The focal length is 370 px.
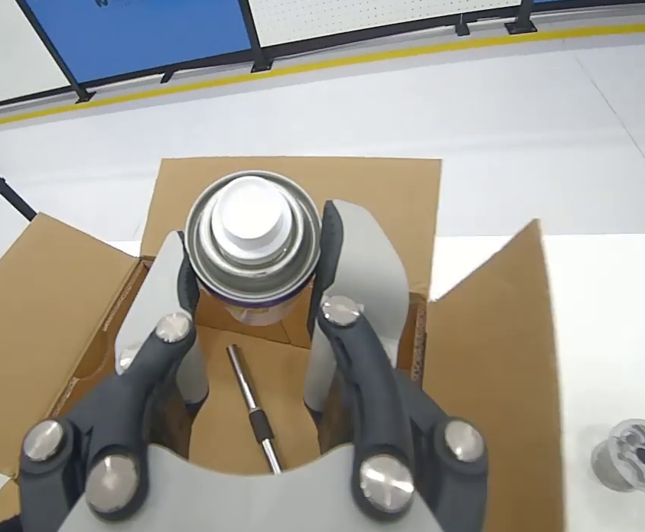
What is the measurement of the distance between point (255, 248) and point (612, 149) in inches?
69.85

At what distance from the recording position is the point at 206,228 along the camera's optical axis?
10.7cm

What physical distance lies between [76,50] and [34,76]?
0.465 m

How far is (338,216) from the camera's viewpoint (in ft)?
0.367

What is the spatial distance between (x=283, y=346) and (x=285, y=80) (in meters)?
1.995

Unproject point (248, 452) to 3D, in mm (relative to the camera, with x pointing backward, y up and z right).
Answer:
(-423, -206, -83)

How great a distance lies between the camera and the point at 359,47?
7.053 feet

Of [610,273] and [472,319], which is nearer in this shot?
[472,319]

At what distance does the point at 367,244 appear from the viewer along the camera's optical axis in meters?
0.103

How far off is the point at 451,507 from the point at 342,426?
0.074 feet

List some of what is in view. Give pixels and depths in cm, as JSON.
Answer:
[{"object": "rod", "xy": [251, 405], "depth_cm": 43.5}, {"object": "spray can", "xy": [254, 239], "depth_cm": 10.0}, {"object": "spool", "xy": [639, 455], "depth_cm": 33.8}]

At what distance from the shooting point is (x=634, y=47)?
1.755 m

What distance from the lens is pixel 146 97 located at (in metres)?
2.294

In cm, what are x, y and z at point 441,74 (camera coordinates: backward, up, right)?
(-186.4, 95.0, 60.8)

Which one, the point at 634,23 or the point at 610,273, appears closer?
the point at 610,273

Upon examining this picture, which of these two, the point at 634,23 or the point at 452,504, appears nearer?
the point at 452,504

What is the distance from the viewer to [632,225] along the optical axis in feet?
4.093

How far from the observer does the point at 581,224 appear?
1.279m
